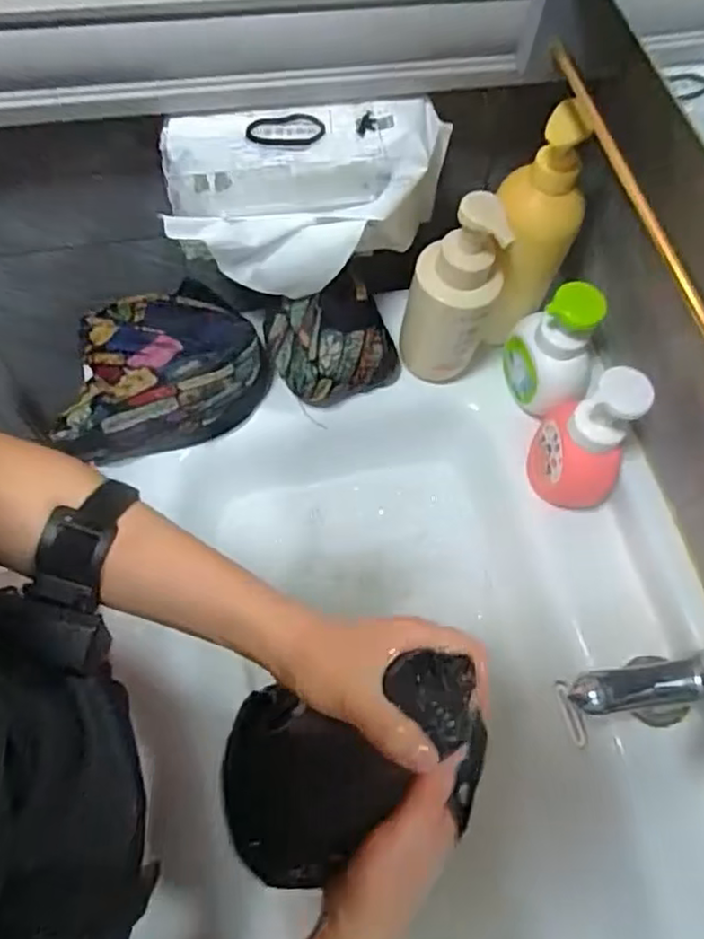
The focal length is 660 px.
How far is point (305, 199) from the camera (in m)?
0.50
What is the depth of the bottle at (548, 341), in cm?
60.8
